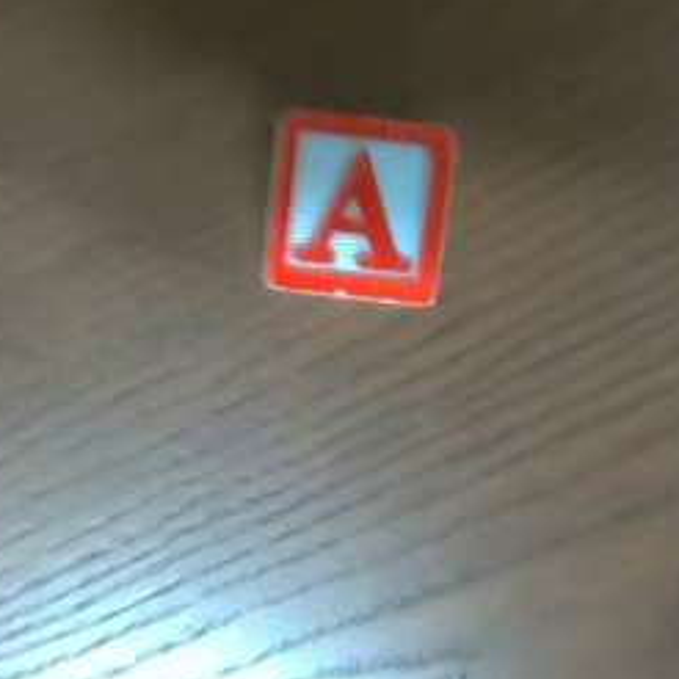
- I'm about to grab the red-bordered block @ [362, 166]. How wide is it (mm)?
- 28 mm
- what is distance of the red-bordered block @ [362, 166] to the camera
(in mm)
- 147 mm
